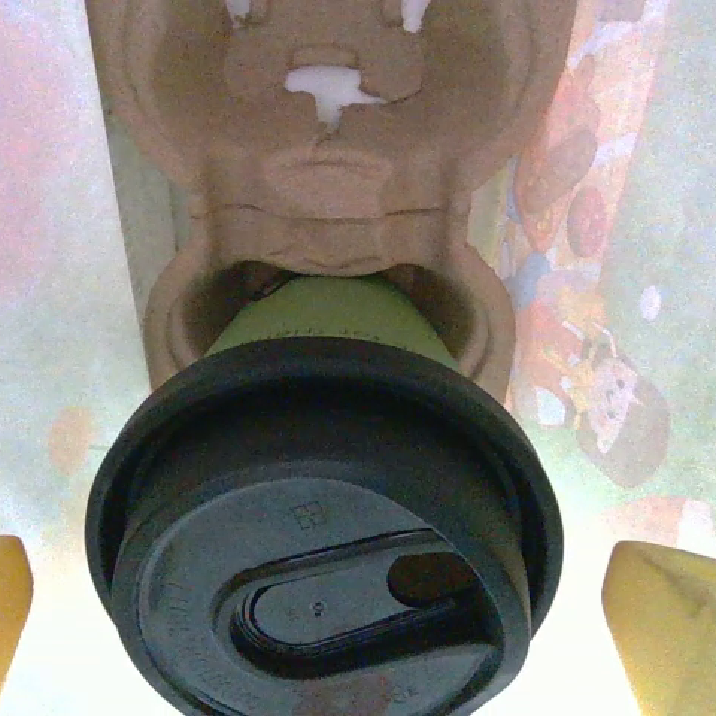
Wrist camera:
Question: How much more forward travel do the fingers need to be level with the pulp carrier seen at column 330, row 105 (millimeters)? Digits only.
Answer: 120

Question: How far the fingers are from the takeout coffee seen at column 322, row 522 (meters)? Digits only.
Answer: 0.011

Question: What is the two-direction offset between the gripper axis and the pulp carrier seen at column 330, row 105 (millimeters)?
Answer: right 3, up 61

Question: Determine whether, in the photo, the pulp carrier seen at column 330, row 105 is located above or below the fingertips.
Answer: above

